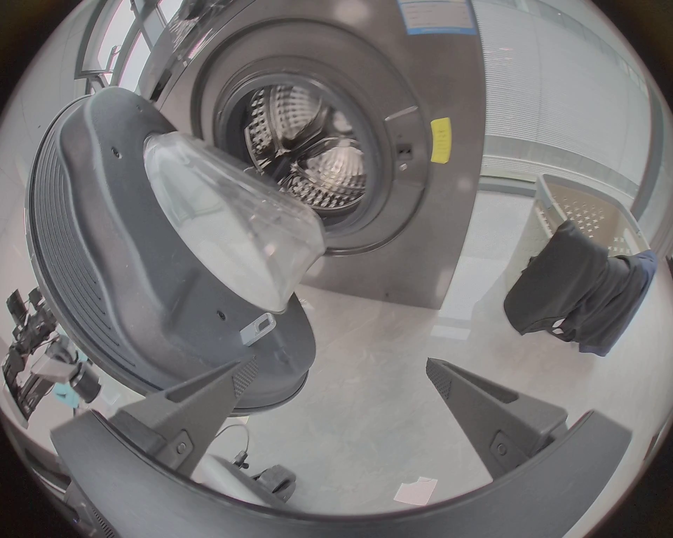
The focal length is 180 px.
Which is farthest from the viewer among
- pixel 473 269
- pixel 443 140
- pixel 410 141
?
pixel 473 269

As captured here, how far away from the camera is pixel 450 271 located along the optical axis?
34.6cm

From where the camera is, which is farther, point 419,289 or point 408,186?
point 419,289

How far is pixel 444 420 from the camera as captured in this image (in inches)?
13.11

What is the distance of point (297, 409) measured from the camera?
0.458m

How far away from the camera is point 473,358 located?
39.7cm

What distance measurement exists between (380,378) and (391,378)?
2.8 cm

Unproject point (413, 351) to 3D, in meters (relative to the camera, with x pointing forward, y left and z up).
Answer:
(0.469, -0.217, -0.233)

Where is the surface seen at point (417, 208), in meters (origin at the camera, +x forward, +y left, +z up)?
(0.262, -0.125, 0.094)

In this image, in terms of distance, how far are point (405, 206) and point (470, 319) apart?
42.9cm

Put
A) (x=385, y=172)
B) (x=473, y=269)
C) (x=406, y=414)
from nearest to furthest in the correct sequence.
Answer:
(x=385, y=172) < (x=406, y=414) < (x=473, y=269)

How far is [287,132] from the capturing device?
0.510 metres

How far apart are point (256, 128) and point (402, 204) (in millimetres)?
526

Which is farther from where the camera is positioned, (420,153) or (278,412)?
(278,412)

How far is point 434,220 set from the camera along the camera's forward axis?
26.3 centimetres

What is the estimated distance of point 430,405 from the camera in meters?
0.369

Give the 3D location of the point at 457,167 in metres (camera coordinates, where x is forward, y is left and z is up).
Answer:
(0.184, -0.150, 0.127)

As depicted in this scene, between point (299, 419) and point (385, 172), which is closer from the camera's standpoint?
point (385, 172)

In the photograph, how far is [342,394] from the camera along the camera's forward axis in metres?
0.454

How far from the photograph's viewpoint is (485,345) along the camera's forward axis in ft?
1.320

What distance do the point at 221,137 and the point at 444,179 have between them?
1.232ft

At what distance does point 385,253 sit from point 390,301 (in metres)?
0.233

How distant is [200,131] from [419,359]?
2.463 ft
